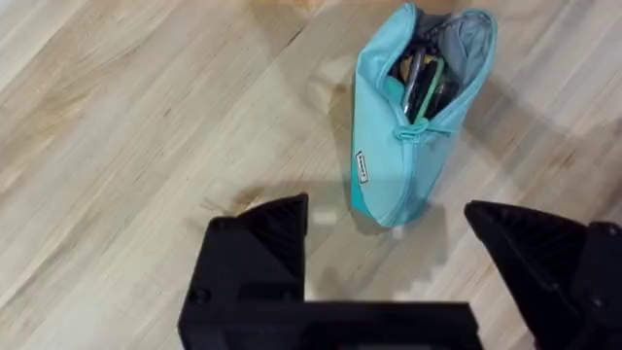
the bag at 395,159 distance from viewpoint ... 328mm
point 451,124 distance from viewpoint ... 333mm
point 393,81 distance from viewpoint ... 383mm
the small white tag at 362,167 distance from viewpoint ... 364mm
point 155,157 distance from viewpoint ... 415mm
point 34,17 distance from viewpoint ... 440mm
